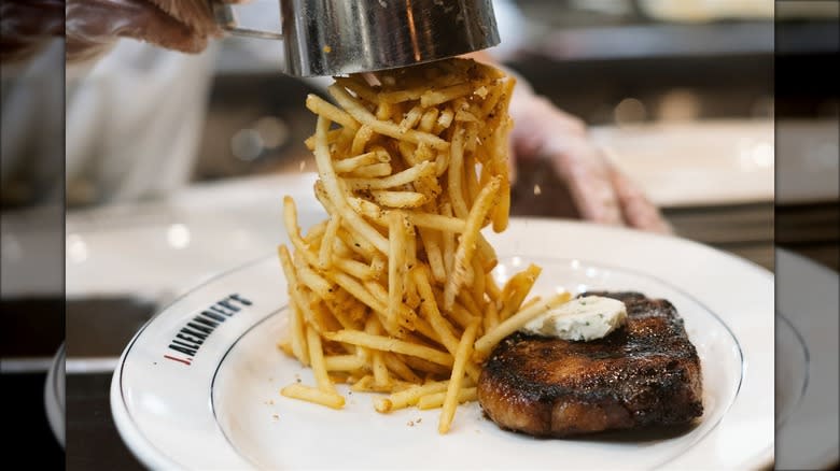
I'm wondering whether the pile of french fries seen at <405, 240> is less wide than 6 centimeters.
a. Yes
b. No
b. No
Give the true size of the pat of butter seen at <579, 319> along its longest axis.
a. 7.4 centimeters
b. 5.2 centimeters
b. 5.2 centimeters
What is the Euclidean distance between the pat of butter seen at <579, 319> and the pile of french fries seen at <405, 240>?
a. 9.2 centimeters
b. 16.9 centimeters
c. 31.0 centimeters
a. 9.2 centimeters
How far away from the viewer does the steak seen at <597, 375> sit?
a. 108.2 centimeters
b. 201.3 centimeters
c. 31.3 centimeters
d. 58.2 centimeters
d. 58.2 centimeters
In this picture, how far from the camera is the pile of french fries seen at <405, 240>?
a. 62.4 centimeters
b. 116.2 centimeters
a. 62.4 centimeters
